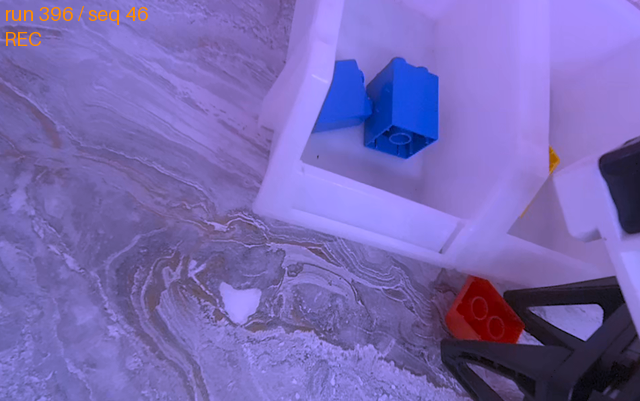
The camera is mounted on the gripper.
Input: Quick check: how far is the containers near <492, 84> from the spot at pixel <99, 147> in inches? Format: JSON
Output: {"result_in": 7.9}
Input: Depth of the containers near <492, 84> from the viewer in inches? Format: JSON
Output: {"result_in": 9.9}
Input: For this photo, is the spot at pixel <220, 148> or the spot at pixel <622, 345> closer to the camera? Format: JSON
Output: {"result": "spot at pixel <622, 345>"}
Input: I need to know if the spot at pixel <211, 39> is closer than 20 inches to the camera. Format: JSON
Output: {"result": true}
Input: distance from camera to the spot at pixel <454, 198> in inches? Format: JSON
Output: {"result_in": 9.9}
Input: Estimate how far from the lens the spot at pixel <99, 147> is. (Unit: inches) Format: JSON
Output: {"result_in": 8.6}
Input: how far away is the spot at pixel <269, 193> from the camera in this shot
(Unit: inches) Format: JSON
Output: {"result_in": 8.0}
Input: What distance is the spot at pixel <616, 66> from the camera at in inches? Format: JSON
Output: {"result_in": 12.6}
